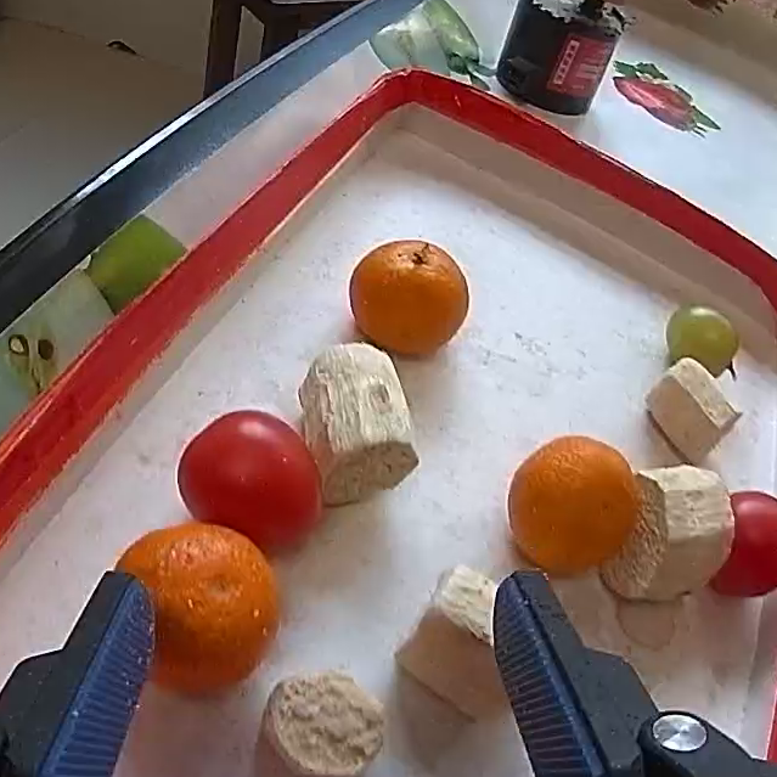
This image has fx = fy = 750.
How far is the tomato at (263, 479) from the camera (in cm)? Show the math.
True size ≈ 3.4 cm
Opposite edges: (189, 445), (320, 505)
Size in pixels = √((320 - 189)² + (505 - 445)²) = 144 px
Distance from the camera = focal length × true size / size in pixels = 750 × 3.4 / 144 = 17.7 cm
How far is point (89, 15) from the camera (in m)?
1.728
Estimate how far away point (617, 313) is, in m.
0.265
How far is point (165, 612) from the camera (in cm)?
13.7
